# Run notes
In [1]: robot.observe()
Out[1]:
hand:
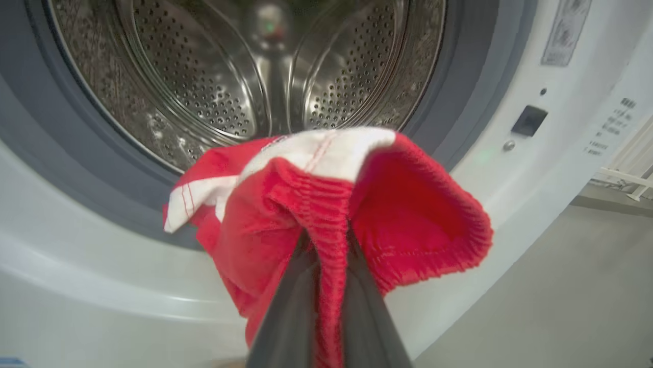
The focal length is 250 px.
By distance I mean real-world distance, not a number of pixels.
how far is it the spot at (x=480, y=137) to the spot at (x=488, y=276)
Around 16.9 cm.

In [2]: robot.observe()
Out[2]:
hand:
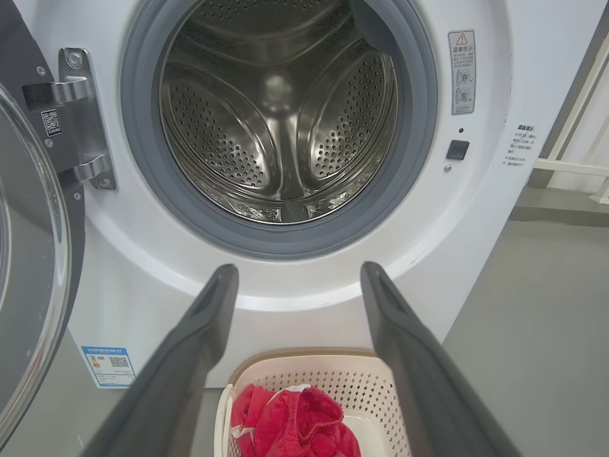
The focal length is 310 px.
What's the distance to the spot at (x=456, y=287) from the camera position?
Looks like 45.0 cm.

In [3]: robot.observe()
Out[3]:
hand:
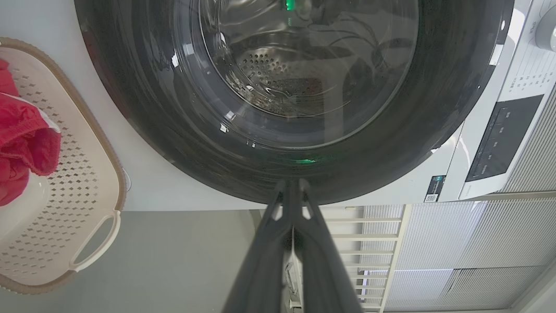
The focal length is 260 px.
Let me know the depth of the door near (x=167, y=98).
Close to 38.7 cm.

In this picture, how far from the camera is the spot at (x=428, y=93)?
Roughly 32.7 cm.

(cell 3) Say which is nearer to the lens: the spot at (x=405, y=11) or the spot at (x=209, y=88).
Looks like the spot at (x=405, y=11).

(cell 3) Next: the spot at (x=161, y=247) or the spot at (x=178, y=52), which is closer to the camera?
The spot at (x=178, y=52) is closer.

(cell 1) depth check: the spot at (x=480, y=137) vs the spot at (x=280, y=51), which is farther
It's the spot at (x=280, y=51).

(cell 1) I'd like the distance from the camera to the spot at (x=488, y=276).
27.3 cm from the camera.

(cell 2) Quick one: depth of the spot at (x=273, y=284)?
Somewhere near 47.1 cm.

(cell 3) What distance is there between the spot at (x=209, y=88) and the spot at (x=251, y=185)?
The distance is about 17.1 cm.

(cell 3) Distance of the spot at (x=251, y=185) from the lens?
The spot at (x=251, y=185) sits about 43.3 cm away.

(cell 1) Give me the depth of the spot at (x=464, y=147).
Somewhere near 19.9 cm.

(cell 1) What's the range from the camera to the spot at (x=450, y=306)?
30.2 cm from the camera.

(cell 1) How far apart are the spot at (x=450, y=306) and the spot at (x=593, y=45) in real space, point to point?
Looks like 28.1 cm.

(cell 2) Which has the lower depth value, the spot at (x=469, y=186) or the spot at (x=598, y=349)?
The spot at (x=469, y=186), it seems.

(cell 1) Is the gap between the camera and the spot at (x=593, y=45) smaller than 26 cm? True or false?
true

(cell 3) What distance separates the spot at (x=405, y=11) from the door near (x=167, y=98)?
approx 34.8 cm

